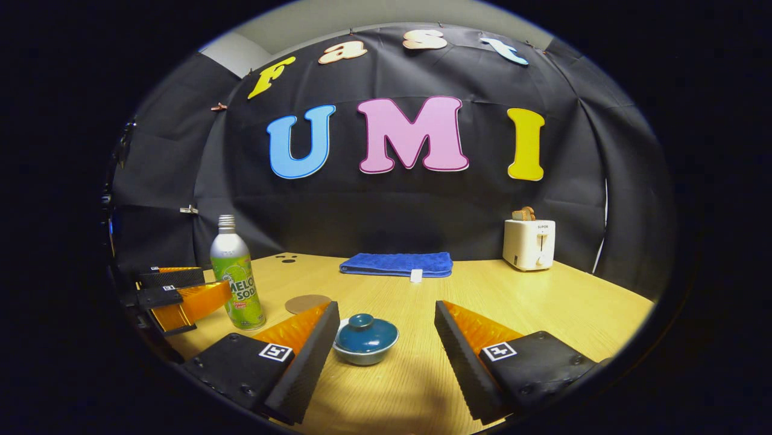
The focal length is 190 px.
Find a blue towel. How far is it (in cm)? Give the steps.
Pixel: (395, 264)
Edges: (340, 264), (452, 264)
Size in pixels = 452 - 340 = 112 px
Real size ≈ 36.4 cm
Depth = focal length × real size / size in pixels = 190 × 36.4 / 112 = 61.8 cm
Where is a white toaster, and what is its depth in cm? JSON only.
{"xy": [529, 234], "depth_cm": 45.7}
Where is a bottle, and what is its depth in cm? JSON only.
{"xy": [229, 252], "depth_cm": 19.7}
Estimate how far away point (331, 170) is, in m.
0.730
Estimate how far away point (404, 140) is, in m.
0.643
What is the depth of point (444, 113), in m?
0.575
